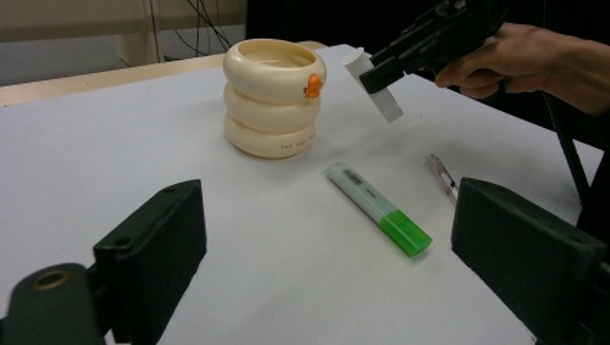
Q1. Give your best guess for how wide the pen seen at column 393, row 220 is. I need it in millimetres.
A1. Close to 22 mm.

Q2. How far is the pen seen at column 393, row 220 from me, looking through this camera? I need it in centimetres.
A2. The depth is 27.0 cm.

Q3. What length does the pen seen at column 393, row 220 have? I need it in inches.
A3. My estimate is 4.6 in.

